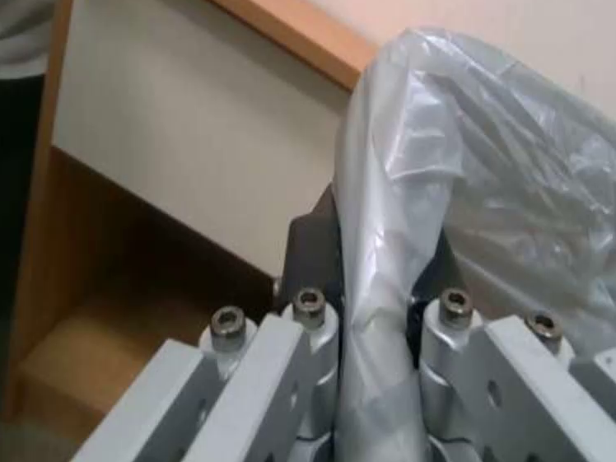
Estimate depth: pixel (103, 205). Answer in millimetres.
about 514 millimetres
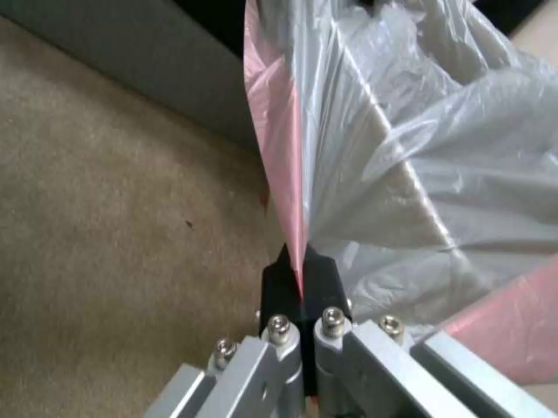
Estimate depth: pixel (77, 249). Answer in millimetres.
about 461 millimetres
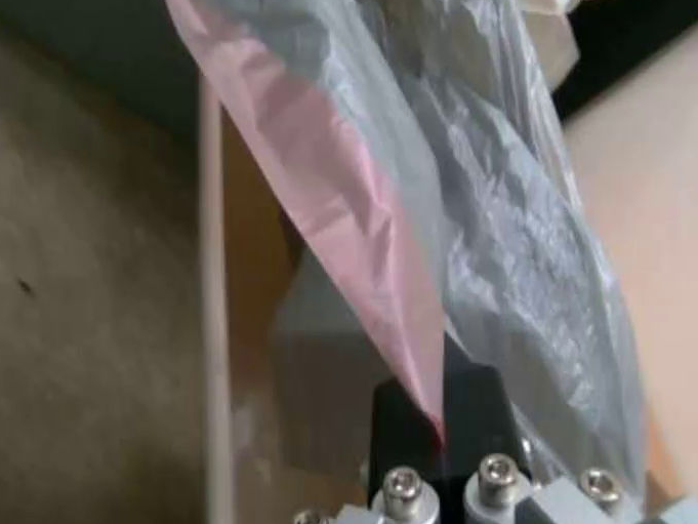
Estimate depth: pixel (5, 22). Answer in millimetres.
about 648 millimetres
